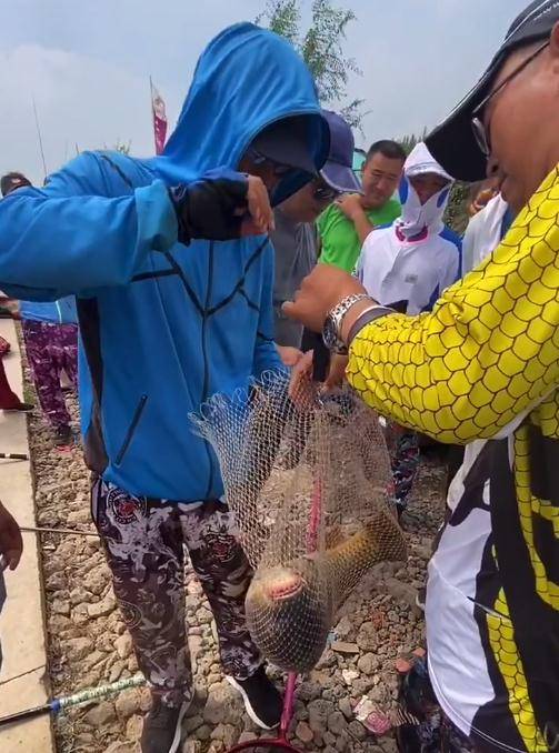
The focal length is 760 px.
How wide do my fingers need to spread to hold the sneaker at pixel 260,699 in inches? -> 3.4 inches
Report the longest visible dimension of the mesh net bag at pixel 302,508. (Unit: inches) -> 20.3 inches
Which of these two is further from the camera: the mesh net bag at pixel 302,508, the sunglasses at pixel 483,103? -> the mesh net bag
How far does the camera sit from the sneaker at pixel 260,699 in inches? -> 68.5 inches
